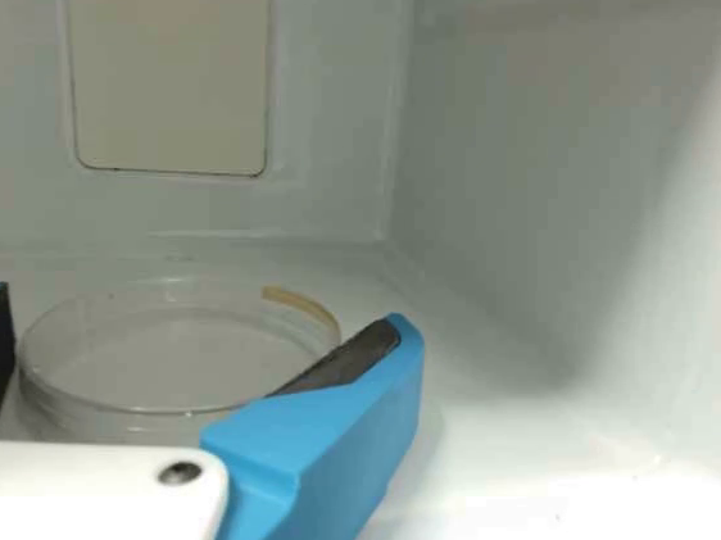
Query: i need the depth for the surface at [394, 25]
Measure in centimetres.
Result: Around 31.6 centimetres
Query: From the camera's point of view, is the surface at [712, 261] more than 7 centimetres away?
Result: Yes
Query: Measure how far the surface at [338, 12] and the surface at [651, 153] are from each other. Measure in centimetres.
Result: Around 19.7 centimetres
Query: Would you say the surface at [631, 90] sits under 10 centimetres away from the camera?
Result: No
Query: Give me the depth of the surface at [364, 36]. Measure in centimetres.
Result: Around 31.7 centimetres
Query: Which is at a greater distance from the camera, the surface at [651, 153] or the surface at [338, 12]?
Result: The surface at [338, 12]
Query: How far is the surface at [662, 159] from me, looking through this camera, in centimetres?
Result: Around 17.0 centimetres
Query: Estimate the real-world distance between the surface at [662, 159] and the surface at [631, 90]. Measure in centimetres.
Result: Around 2.7 centimetres
